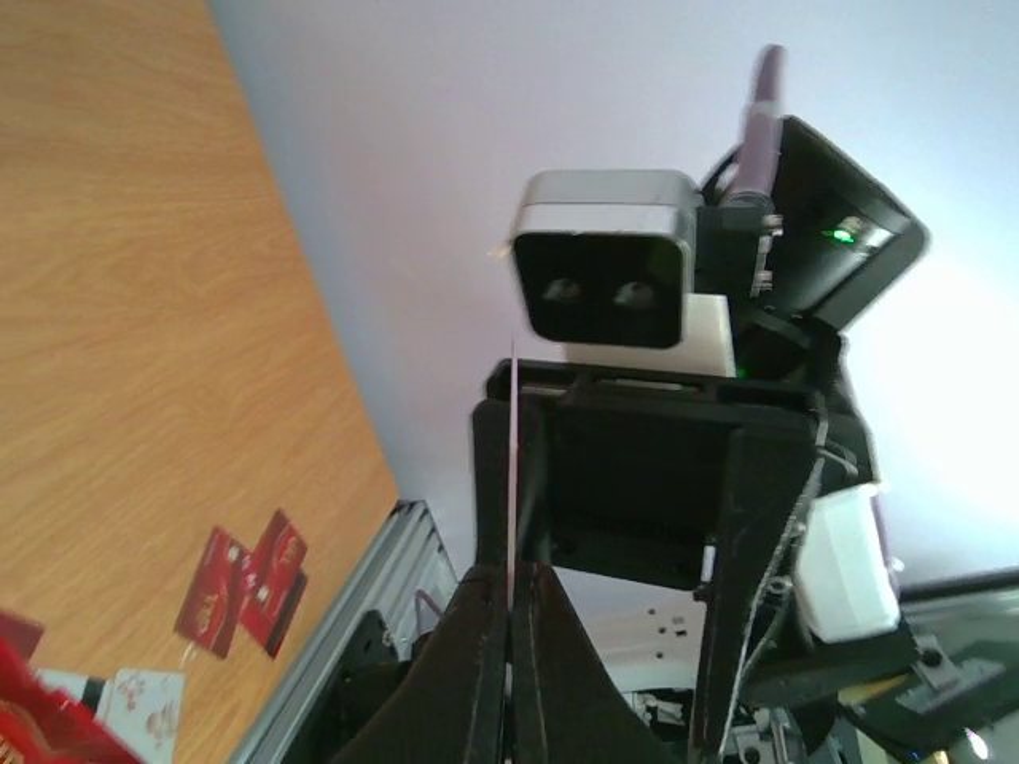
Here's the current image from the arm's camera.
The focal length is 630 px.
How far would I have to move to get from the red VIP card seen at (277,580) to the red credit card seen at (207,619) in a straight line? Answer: Somewhere around 87 mm.
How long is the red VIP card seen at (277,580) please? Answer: 101 mm or so.
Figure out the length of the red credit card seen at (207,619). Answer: About 79 mm.
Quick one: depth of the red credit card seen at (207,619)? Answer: Roughly 448 mm from the viewpoint.
